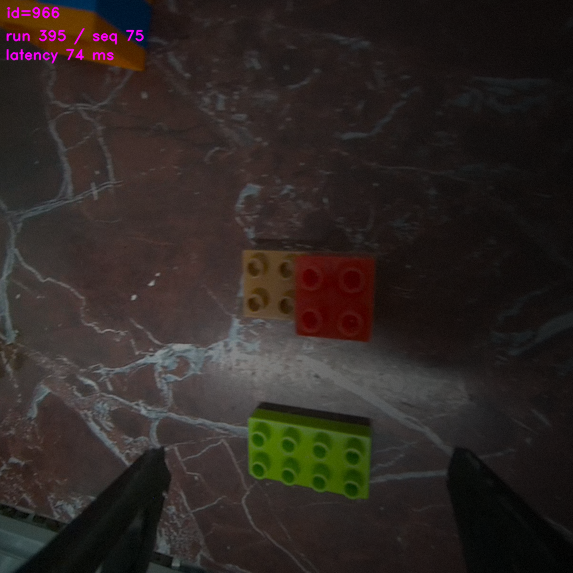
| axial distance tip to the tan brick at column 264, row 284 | 7.7 centimetres |
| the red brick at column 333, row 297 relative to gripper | Right by 1.1 centimetres, up by 2.5 centimetres and forward by 5.1 centimetres |
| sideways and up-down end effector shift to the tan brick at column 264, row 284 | Left by 2.1 centimetres and up by 1.7 centimetres |
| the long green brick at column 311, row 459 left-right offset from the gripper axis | Right by 0.2 centimetres |
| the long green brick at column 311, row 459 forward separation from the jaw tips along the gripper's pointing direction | 4.8 centimetres |
